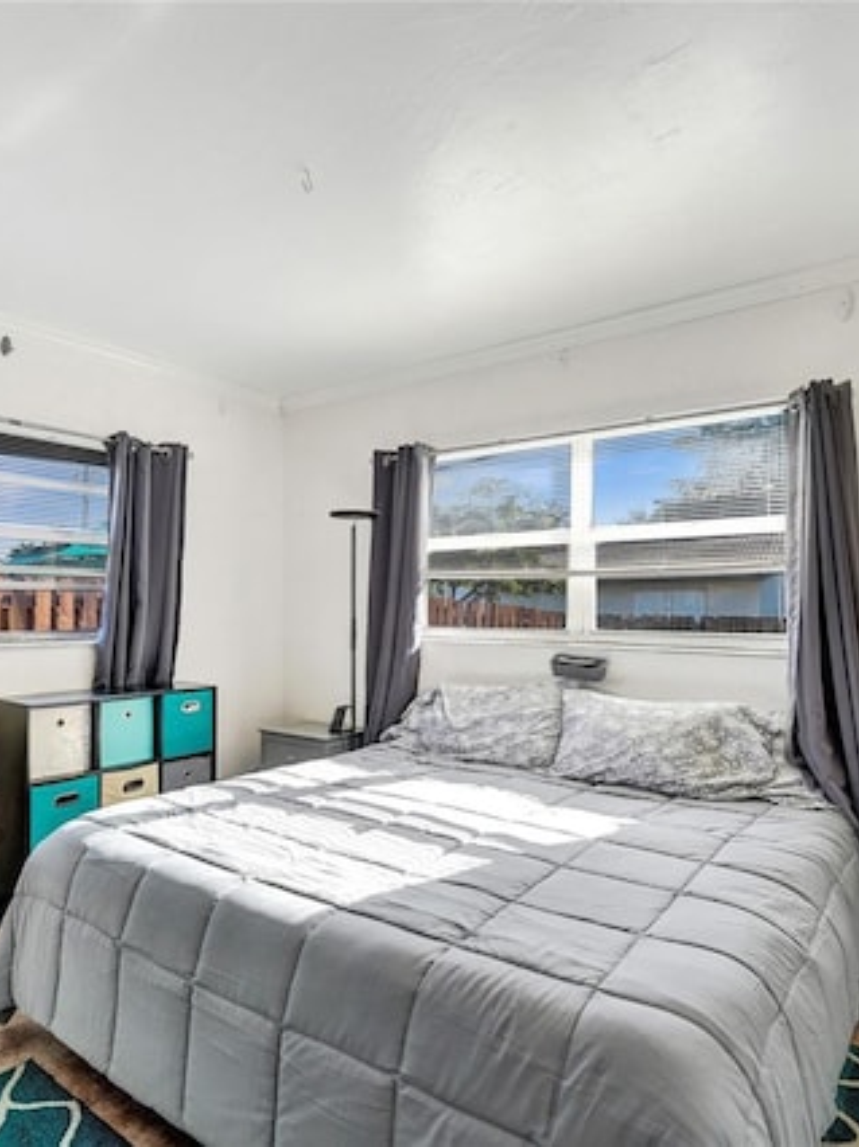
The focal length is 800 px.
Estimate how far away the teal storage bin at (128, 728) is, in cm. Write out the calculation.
Endpoints: (124, 695), (124, 768)
Physical span ≈ 33.4 cm
Apparent span = 768 − 695 = 73 px
Distance = focal length × physical span ÷ apparent span = 800 × 33.4 ÷ 73 = 366.0 cm
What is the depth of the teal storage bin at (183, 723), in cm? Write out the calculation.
Endpoints: (185, 687), (185, 758)
Physical span ≈ 34.5 cm
Apparent span = 758 − 687 = 71 px
Distance = focal length × physical span ÷ apparent span = 800 × 34.5 ÷ 71 = 388.7 cm
